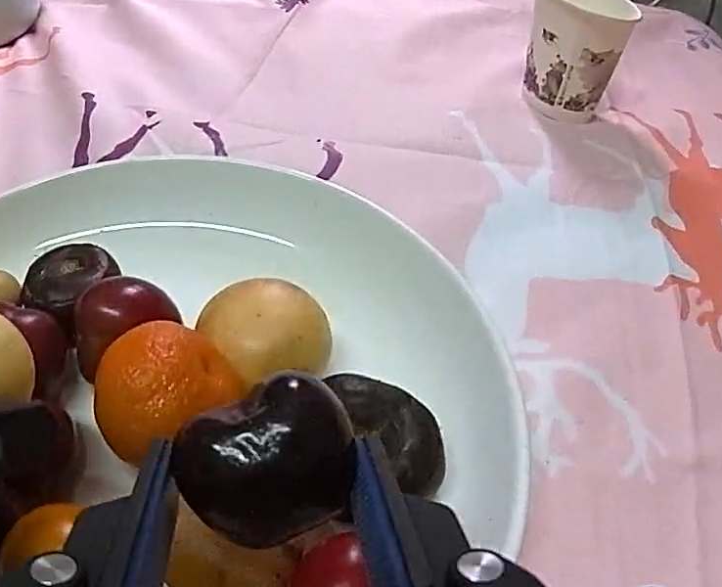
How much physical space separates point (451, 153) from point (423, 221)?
0.216ft

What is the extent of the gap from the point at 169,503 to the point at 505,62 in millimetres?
401

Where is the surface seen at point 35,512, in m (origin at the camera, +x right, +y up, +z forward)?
(-0.084, -0.058, 0.134)

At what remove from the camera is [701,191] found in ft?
1.017

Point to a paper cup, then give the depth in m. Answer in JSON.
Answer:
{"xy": [577, 60], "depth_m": 0.333}

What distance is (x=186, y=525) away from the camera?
14.0 cm

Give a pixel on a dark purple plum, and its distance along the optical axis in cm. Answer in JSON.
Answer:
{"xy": [262, 470], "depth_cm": 10.6}

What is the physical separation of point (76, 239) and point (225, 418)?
166 millimetres

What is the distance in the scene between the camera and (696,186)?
1.027ft

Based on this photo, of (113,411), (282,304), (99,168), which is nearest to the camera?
(113,411)

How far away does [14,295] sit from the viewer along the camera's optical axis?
0.205 meters

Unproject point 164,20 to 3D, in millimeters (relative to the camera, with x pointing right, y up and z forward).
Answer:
(-156, 230, 445)

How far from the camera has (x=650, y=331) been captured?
0.240 m

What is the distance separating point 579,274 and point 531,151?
4.03 inches

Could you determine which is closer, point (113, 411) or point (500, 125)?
point (113, 411)

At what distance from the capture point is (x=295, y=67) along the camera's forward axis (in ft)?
1.284

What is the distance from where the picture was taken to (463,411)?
0.627 feet

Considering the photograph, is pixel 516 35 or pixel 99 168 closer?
pixel 99 168

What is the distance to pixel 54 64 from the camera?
390 mm
